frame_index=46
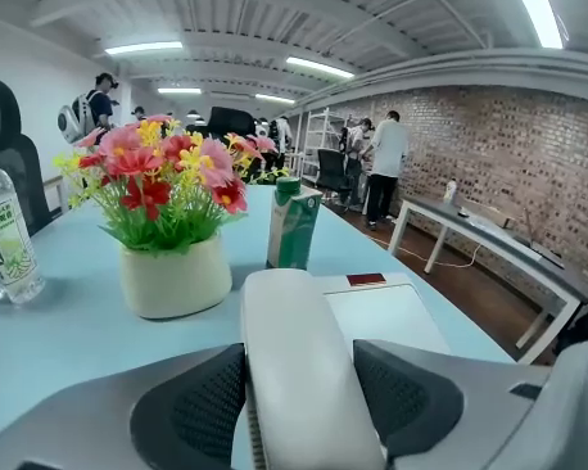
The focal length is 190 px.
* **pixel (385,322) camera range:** 13 cm.
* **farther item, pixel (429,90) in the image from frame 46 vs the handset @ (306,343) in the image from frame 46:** Pixel (429,90) in the image from frame 46.
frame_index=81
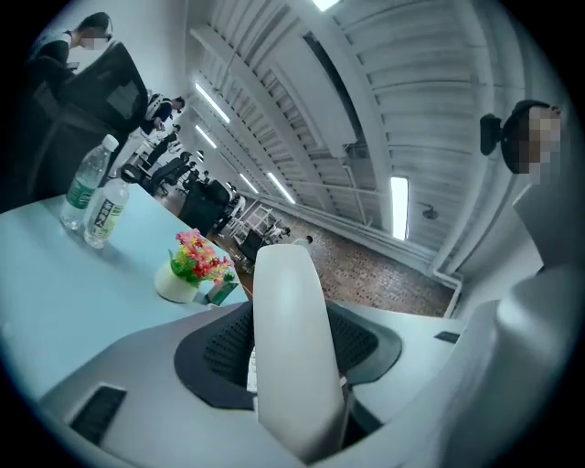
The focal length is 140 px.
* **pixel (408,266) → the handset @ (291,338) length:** 352 cm.
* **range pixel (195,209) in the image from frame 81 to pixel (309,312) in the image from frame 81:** 144 cm.
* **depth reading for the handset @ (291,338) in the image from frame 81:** 8 cm.
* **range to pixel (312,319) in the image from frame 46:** 10 cm.
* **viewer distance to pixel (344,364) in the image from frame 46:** 8 cm.
